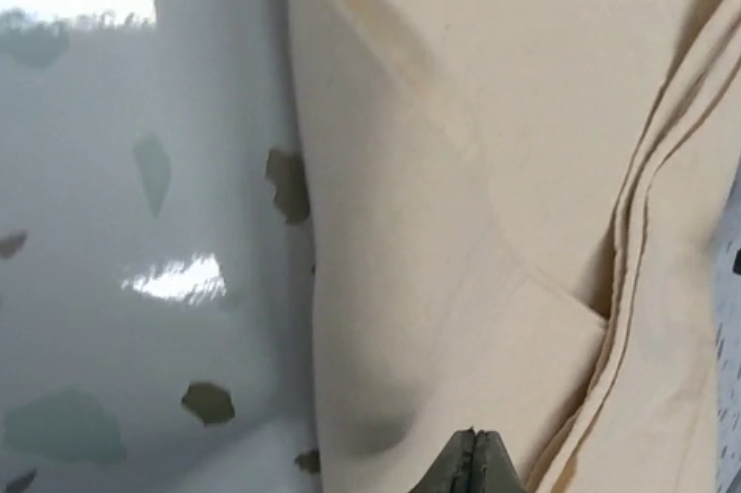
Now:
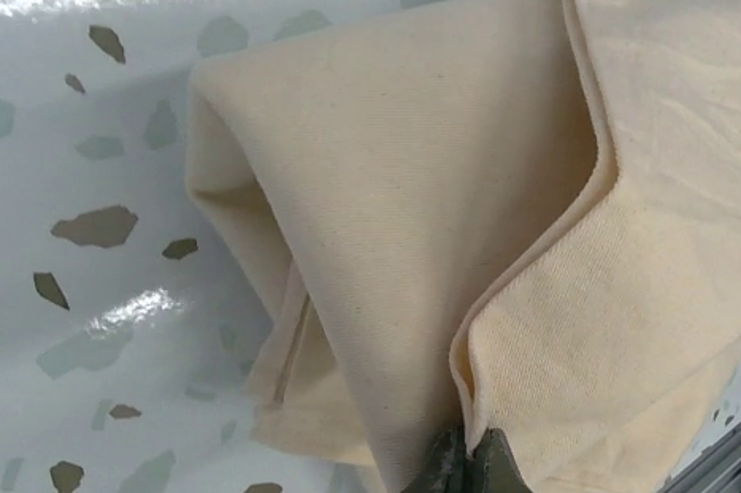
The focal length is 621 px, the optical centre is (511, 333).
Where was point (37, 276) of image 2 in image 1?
out of view
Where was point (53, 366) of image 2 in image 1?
out of view
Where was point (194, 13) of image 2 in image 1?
out of view
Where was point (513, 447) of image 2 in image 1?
moved
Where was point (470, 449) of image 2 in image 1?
on the gripper
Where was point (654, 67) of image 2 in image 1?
out of view
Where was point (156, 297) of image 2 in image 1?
out of view
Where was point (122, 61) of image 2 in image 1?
out of view
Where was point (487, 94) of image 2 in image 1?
out of view
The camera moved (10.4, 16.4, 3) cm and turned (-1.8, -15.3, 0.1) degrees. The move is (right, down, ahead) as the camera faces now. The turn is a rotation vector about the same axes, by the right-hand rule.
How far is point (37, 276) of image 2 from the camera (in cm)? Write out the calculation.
In image 1: out of view, so can't triangulate
Depth ~ 17.1 cm
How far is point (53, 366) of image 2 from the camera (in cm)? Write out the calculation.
In image 1: out of view, so can't triangulate
Depth ~ 18.0 cm
